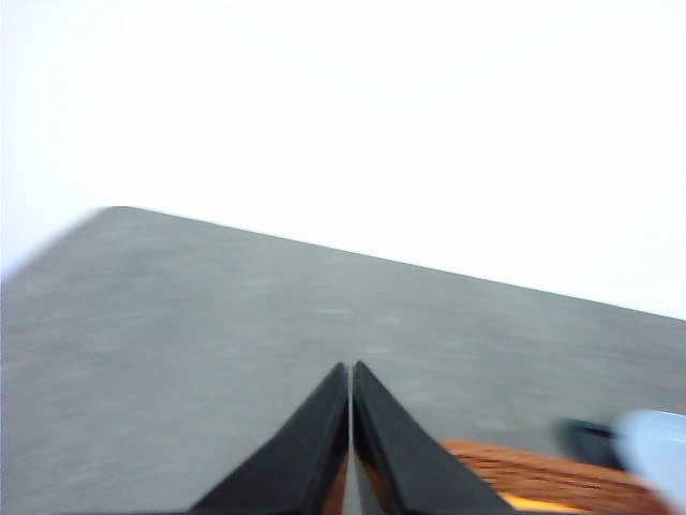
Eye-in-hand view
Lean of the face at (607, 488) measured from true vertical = 25°
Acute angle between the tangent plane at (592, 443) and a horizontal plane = 1°
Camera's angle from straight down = 66°
